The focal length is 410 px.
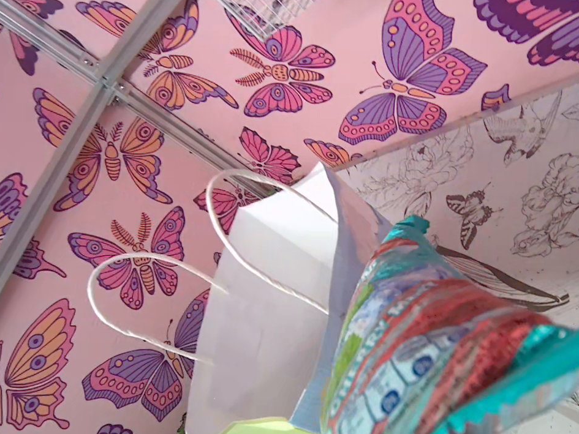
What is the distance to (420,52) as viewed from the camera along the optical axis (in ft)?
1.930

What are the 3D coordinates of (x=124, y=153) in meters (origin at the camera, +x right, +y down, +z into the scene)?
(-0.307, -0.109, 0.878)

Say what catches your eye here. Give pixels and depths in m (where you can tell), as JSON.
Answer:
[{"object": "teal candy bag", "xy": [412, 357]}, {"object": "paper bag", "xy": [260, 332], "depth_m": 0.401}]

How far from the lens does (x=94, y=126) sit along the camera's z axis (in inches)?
33.59

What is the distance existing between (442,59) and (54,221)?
683 millimetres

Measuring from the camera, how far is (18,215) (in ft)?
2.447

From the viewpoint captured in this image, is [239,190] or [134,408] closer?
[134,408]

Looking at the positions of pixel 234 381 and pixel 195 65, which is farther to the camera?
pixel 195 65

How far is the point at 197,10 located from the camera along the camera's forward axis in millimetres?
676

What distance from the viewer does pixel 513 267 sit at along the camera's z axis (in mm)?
447

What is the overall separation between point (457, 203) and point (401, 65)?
0.214 meters

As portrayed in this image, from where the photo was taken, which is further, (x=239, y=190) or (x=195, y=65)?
(x=239, y=190)

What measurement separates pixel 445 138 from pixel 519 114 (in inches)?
4.76

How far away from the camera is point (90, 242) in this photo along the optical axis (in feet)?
2.670

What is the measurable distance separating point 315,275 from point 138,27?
1.536ft

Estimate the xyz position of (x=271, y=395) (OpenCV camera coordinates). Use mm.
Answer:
(-15, 153, 378)

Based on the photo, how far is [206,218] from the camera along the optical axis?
3.138 ft

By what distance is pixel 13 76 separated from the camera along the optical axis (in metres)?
0.797
